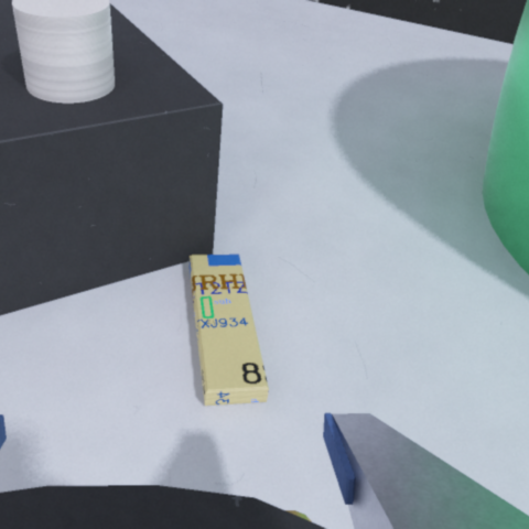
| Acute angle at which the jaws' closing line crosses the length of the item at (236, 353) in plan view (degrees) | 84 degrees |
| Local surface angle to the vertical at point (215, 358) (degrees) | 90 degrees |
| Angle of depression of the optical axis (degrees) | 40 degrees |
